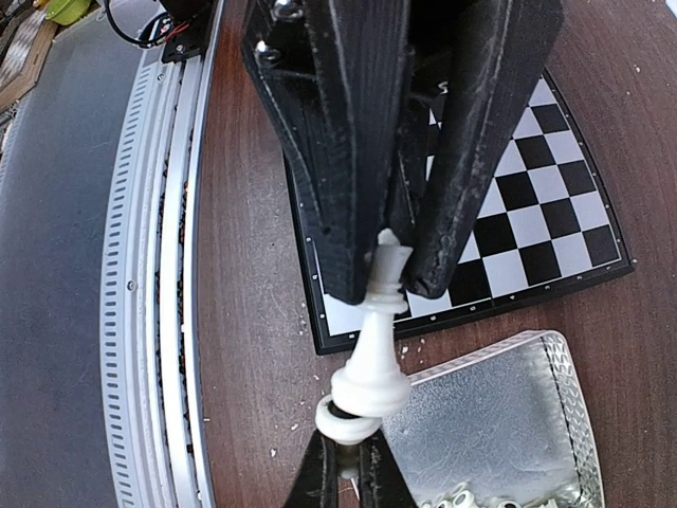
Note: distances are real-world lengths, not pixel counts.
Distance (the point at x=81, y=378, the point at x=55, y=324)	0.082 m
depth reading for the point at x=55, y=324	0.334 m
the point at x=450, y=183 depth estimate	0.068 m
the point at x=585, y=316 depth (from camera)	0.254 m
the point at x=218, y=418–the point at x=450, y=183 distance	0.303 m
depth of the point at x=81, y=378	0.312 m
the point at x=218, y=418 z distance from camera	0.285 m
